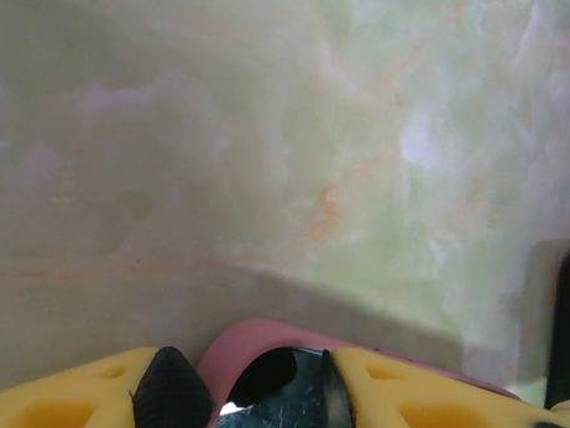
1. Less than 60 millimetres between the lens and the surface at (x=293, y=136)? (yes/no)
no
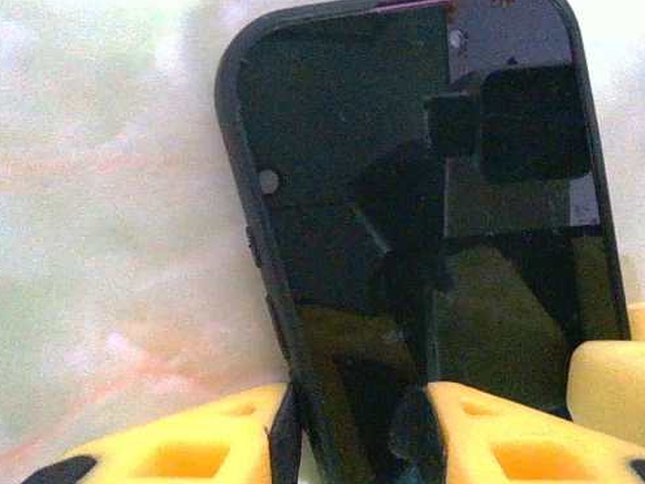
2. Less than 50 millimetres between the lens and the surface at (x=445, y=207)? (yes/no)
no
